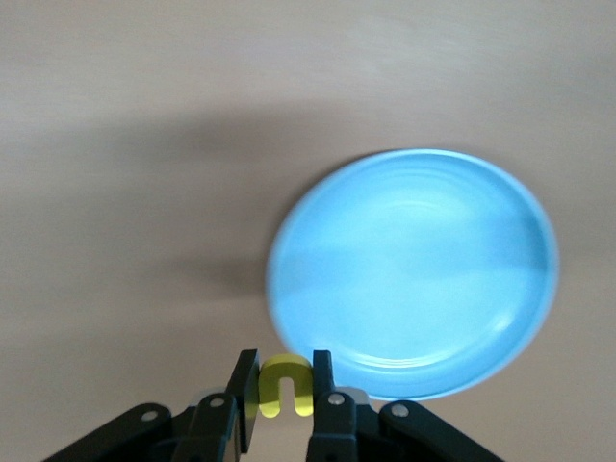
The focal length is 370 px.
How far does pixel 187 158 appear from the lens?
0.256m

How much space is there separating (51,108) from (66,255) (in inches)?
4.23

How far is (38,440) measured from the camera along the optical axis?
344 mm

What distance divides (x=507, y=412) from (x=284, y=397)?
19.8cm

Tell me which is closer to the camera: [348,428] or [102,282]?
[348,428]

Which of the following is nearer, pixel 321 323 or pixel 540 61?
pixel 540 61

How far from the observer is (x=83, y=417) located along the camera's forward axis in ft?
1.097

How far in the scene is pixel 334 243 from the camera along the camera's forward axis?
10.64 inches

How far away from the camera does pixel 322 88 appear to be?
0.241m

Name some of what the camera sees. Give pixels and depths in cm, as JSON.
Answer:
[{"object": "small yellow lowercase letter", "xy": [286, 366], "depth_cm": 14.0}]

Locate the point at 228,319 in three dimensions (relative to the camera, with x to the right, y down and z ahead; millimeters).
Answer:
(-65, 69, 298)

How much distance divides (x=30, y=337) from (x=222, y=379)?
0.163 m

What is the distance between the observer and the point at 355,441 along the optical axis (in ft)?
0.298

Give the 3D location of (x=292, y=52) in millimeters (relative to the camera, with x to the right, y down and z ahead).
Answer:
(-11, -114, 234)

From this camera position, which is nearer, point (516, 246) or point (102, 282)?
point (516, 246)

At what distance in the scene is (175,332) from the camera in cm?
30.3

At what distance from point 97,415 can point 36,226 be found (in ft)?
0.592

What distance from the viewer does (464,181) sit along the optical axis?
0.822 ft
